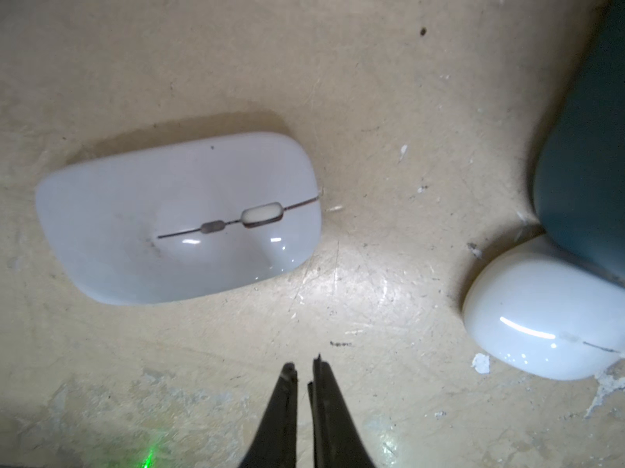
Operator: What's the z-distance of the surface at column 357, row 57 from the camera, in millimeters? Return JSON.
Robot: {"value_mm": 105}
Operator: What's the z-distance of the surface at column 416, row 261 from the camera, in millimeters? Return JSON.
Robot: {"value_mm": 137}
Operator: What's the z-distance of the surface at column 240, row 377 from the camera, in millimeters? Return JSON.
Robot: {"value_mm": 150}
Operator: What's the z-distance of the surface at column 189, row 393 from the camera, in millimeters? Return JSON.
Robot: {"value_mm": 149}
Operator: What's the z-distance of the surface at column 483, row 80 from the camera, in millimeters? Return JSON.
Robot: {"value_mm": 111}
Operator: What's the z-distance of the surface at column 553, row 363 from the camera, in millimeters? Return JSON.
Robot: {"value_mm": 132}
